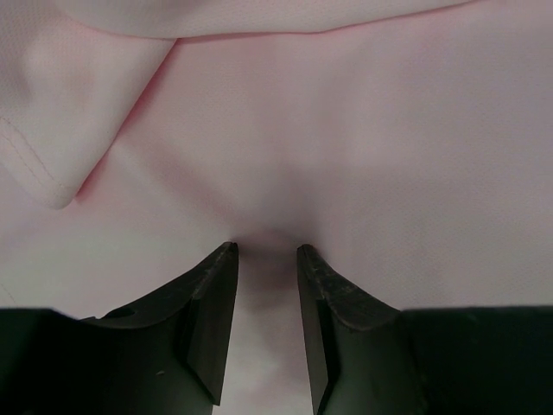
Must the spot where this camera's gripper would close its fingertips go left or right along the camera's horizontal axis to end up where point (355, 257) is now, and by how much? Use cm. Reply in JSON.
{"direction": "right", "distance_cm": 3.8}

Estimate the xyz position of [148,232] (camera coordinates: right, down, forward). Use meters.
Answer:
(-0.064, 0.010, 0.166)

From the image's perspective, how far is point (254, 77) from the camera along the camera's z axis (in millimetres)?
132

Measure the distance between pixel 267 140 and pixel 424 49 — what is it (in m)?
0.065

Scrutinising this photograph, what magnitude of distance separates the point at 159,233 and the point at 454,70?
0.141 m

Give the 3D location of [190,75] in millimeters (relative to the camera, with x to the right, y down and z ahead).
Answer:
(-36, -56, 138)

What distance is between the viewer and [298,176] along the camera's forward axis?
0.140 metres

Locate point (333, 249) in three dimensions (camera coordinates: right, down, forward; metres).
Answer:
(0.024, 0.016, 0.145)

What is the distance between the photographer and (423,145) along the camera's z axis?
0.408ft

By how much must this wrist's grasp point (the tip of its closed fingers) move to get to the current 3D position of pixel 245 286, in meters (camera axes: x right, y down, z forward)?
(-0.010, 0.019, 0.012)

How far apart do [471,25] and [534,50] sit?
0.069 feet

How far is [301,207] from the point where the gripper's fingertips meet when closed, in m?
0.025

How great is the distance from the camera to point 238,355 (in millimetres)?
175

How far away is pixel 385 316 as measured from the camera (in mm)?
70

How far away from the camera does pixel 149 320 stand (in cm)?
6.8

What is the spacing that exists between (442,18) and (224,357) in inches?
5.60

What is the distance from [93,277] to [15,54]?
114 mm

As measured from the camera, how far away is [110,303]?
186 millimetres

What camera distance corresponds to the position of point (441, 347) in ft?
0.104

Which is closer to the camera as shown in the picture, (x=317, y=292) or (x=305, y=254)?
(x=317, y=292)

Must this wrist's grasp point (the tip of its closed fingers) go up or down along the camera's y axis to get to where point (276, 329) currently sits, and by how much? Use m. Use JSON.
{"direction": "down", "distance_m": 0.041}

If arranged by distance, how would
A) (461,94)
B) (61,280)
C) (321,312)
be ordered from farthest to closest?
1. (61,280)
2. (461,94)
3. (321,312)

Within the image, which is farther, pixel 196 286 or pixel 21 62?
pixel 21 62

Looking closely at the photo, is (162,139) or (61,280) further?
(61,280)

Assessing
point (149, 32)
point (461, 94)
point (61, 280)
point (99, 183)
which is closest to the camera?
point (461, 94)

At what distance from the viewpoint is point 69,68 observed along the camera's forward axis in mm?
150
